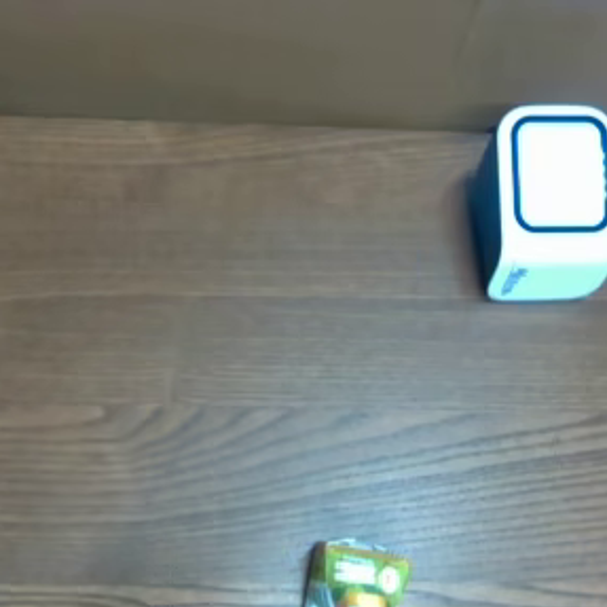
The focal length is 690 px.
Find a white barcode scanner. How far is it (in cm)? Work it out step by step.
Pixel: (546, 180)
Opposite edges: (545, 106), (545, 299)
Size in the image = 299 - 106 = 193 px
Actual size ~ 13.8 cm
Distance = focal length * actual size / size in the image = 690 * 13.8 / 193 = 49.3 cm
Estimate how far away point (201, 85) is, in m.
0.559
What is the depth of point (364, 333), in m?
0.518
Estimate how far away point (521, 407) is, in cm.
50.5
